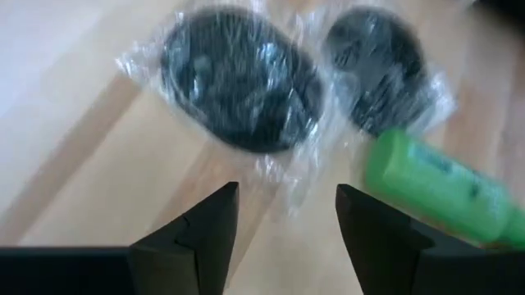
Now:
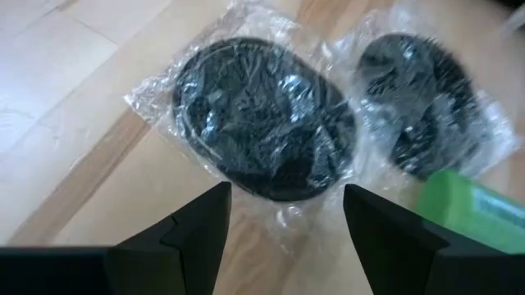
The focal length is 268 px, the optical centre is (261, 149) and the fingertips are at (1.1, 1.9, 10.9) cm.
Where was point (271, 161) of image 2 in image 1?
[250, 120]
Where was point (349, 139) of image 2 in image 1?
[316, 101]
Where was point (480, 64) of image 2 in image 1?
[433, 38]
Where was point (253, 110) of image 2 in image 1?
[235, 74]
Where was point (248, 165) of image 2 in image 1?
[231, 122]
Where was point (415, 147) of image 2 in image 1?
[371, 109]
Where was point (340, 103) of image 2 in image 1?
[310, 70]
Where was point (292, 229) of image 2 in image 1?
[268, 175]
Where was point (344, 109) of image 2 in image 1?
[312, 75]
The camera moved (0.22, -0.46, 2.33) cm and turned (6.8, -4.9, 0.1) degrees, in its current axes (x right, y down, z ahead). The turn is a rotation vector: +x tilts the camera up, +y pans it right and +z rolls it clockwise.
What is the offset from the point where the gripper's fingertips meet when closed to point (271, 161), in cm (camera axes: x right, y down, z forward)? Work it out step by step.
Same point in image 1: (250, 120)
Lens distortion: small
With the camera's turn undone = (250, 120) rotated by (-6.8, 4.9, -0.1) degrees = (273, 152)
Parallax in y = 152 - 161 = -9 px, too small to triangulate
Depth by eye ≈ 12.8 cm
Right of the camera = (x - centre x) × depth / focal length = (271 - 261) × 12.8 / 268 = 0.5 cm
Down from the camera = (y - centre y) × depth / focal length = (161 - 149) × 12.8 / 268 = 0.6 cm
From the fingertips = (right, down, depth) - fingertips = (0.5, 0.6, 12.8) - (1.1, 1.9, 10.9) = (-0.6, -1.3, 1.9) cm
If I closed now, would that point be between the fingertips? no
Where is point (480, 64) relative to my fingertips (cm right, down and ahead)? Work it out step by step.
Same point in image 1: (433, 38)
Lens distortion: small
With the camera's turn undone = (433, 38) rotated by (-6.8, 4.9, -0.1) degrees = (459, 68)
Parallax in x = 459 - 480 = -21 px
Pixels from centre = 459 - 261 = 198 px
Depth = (focal length × move right - pixels from centre × move ahead) / parallax = (268 × 0.22 - 198 × 2.33) / (-21) = (58.96 - 461.34) / (-21) = -402.38 / (-21) = 19.2 cm
Right of the camera ≈ 15.9 cm
Down from the camera ≈ -6.1 cm
From the fingertips = (right, down, depth) - fingertips = (15.9, -6.1, 19.2) - (1.1, 1.9, 10.9) = (14.8, -8.0, 8.3) cm
If I closed now, would that point be between the fingertips? no
